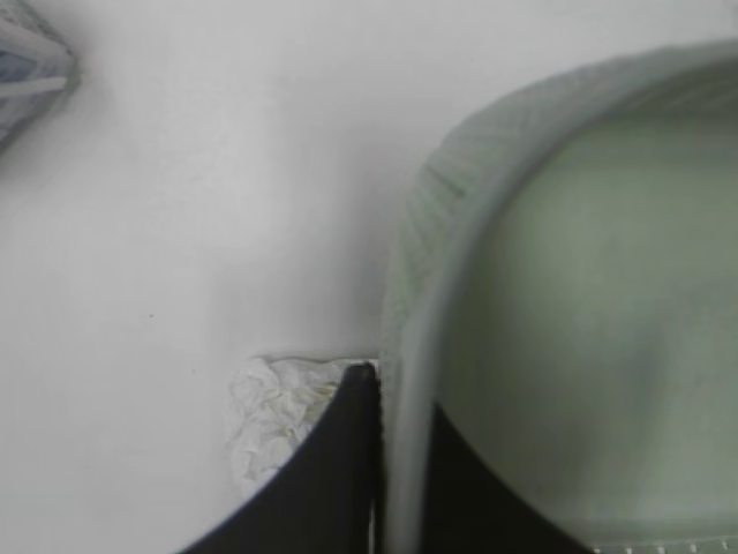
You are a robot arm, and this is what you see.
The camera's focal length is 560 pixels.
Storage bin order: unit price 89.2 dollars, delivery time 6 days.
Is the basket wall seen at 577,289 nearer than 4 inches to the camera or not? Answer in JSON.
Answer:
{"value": false}
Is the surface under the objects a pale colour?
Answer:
Yes, the surface is white or light grey.
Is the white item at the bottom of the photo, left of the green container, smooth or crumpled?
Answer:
It is crumpled, with wrinkles all over it.
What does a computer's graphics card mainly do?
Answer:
It produces the images that are shown on the screen.
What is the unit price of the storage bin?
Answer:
The unit price is 89.2 dollars.
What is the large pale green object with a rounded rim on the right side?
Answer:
A plastic basket or bin
